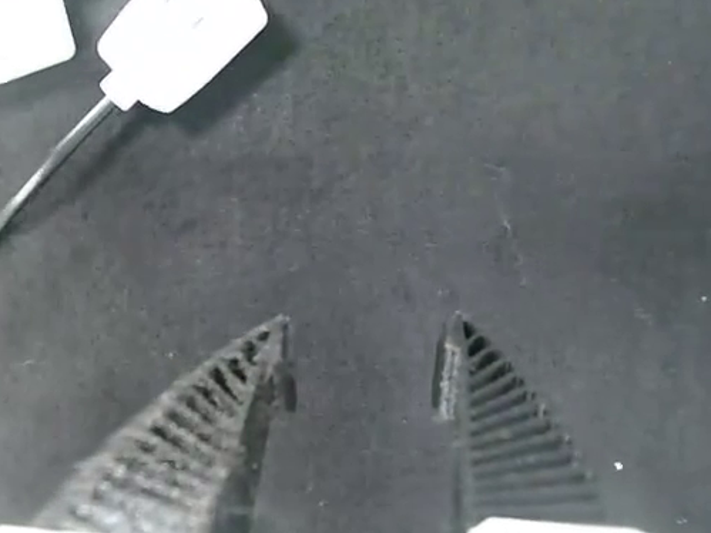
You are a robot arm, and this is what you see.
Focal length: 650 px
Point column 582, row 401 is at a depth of 20.4 centimetres.
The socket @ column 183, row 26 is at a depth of 19.6 centimetres.
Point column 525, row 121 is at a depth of 20.4 centimetres.
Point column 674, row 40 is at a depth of 20.0 centimetres.
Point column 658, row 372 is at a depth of 20.1 centimetres.
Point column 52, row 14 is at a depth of 20.4 centimetres.
